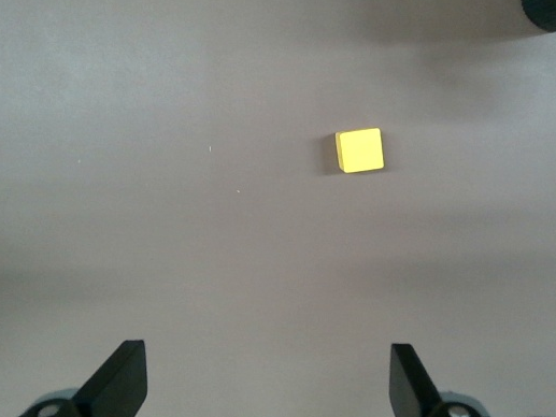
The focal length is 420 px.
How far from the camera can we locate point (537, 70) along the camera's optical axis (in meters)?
0.53

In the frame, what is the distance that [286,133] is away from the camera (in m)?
0.55

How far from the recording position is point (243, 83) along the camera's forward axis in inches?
21.20

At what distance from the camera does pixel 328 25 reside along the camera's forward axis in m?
0.52

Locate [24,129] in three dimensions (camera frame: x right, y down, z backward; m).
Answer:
(-0.331, -0.104, -0.556)

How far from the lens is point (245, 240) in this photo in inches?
22.88

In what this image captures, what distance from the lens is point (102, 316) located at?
60.8 centimetres

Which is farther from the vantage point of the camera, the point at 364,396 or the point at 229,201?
the point at 364,396

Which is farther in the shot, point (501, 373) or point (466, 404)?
point (501, 373)

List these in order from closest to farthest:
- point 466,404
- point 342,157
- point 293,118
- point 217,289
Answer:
point 466,404 → point 342,157 → point 293,118 → point 217,289

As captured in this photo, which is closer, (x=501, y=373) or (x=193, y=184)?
(x=193, y=184)

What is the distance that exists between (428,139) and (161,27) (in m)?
0.38

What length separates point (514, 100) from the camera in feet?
1.76

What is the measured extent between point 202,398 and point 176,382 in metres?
0.05

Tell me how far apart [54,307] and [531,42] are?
2.450 feet

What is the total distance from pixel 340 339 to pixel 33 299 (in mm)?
441

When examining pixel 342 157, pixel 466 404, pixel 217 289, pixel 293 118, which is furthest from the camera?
pixel 217 289

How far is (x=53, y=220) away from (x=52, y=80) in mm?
186

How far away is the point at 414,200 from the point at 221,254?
278 mm

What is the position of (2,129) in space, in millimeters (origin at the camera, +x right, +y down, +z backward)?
(-359, -103, -556)

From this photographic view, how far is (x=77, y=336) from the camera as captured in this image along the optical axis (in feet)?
2.02

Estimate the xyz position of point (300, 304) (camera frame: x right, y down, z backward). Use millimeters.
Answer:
(33, 138, -599)

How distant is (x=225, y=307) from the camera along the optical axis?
1.974 ft
